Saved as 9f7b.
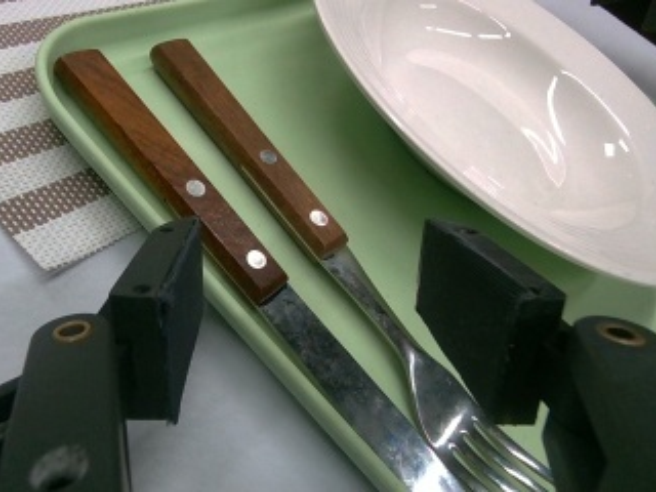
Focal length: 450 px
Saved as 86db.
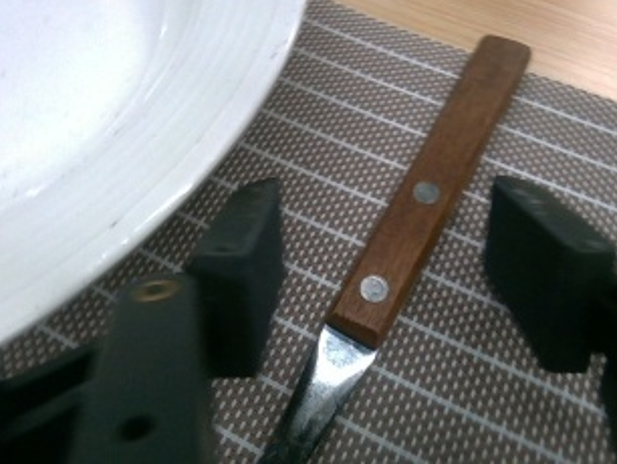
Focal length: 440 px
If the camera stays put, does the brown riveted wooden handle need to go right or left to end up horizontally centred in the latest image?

left

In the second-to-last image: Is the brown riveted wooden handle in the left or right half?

left

